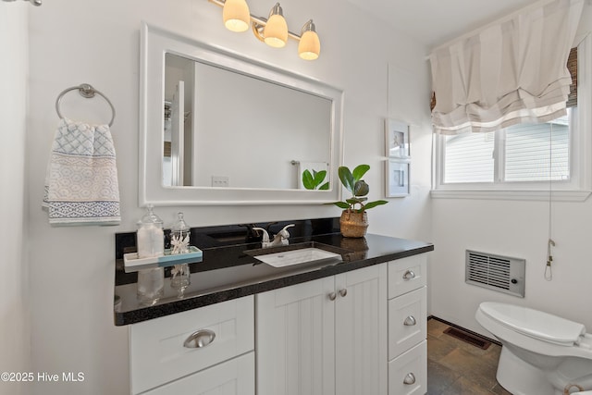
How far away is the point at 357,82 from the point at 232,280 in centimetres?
160

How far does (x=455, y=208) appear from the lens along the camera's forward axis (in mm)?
2262

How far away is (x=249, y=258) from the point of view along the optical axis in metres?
1.11

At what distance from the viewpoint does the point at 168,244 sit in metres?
1.16

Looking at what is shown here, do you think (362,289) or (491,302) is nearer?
(362,289)

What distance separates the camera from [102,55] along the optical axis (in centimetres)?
103

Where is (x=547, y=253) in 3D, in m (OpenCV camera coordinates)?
(1.68, 0.37, 1.79)

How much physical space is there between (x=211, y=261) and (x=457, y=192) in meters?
2.08

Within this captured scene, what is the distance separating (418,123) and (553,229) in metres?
1.18

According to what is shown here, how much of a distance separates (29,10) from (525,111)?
262 cm

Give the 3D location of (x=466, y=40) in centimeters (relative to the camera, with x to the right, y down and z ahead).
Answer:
(131, -121, 205)

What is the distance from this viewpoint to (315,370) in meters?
0.98

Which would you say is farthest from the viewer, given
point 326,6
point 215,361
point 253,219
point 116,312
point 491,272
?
point 491,272

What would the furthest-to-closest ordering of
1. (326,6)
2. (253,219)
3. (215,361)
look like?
(326,6)
(253,219)
(215,361)

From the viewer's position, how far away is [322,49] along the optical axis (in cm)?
168

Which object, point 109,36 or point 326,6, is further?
point 326,6

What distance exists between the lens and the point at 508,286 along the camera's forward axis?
1.98 meters

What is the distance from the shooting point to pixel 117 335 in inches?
41.5

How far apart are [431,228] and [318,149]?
1.45 meters

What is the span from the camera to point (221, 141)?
1.32 meters

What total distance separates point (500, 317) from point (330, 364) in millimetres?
1242

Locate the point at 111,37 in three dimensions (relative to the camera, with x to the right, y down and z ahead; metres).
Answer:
(-0.72, -0.62, 1.04)

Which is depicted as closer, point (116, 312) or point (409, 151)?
point (116, 312)
